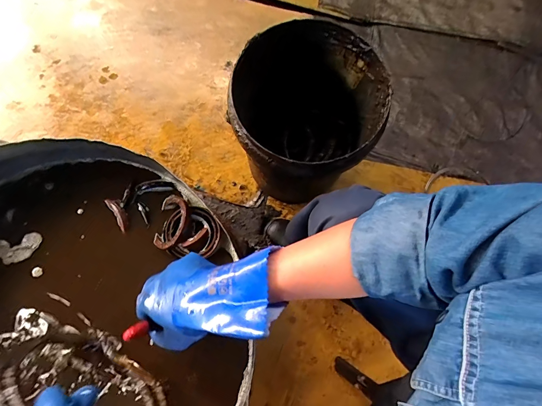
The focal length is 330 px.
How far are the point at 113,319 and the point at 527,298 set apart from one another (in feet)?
1.676

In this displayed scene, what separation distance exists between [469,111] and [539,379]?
852 millimetres

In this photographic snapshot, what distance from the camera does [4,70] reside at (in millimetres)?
975

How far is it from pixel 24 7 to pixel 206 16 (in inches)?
23.26

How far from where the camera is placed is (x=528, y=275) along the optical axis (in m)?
0.229

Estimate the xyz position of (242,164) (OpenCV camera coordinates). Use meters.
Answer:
(-0.075, -0.101, 0.851)

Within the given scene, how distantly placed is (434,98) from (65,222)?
88.7 centimetres

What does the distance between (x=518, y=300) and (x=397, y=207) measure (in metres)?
0.124

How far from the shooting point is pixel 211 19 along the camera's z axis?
94.3 centimetres

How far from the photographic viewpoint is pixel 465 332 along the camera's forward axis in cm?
25.5

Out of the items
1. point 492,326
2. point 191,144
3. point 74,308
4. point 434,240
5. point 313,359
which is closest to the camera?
point 492,326

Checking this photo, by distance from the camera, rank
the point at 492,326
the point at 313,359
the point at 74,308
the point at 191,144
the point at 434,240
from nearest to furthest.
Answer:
the point at 492,326
the point at 434,240
the point at 74,308
the point at 313,359
the point at 191,144

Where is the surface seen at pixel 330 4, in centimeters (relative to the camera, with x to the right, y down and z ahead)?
(16.0, -53.4, 87.2)

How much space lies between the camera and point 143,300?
0.377 m

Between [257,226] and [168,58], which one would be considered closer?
[257,226]

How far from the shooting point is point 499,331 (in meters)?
0.235

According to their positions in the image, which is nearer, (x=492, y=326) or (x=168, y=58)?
(x=492, y=326)

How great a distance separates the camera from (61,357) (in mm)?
482

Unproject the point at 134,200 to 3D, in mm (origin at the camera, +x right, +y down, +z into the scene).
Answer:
(-228, -5, 544)

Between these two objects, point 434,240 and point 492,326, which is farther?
point 434,240

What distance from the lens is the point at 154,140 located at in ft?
2.845

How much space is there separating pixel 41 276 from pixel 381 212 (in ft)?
1.711

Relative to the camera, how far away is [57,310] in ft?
1.648
